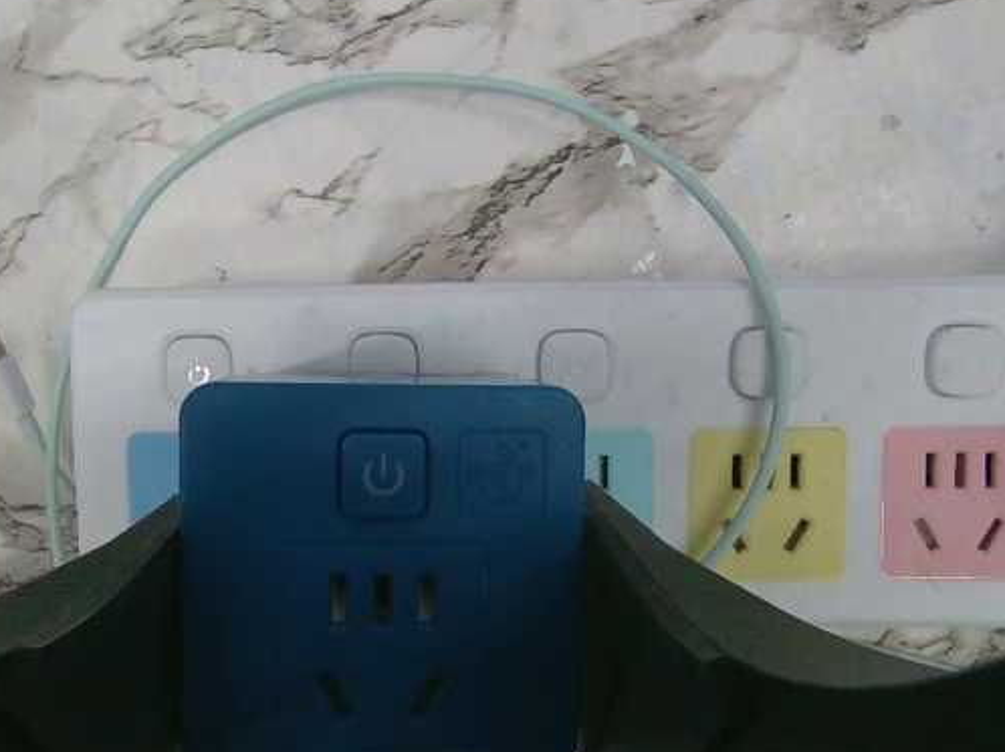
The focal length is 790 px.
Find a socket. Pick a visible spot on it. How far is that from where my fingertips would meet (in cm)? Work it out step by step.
Where the fingertips would meet: at (396, 499), depth ≈ 14.9 cm
Socket: at (961, 484), depth ≈ 17.0 cm
Forward = object depth - fingertip depth = 17.0 - 14.9 = 2.1 cm
Right of the fingertips ≈ 12.2 cm
Down from the fingertips ≈ 0.0 cm
Total distance = √(forward² + right² + down²) = √(2.1² + 12.2² + 0.0²) = 12.4 cm
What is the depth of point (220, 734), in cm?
11.4
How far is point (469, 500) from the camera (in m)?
0.113
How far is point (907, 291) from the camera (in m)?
0.171
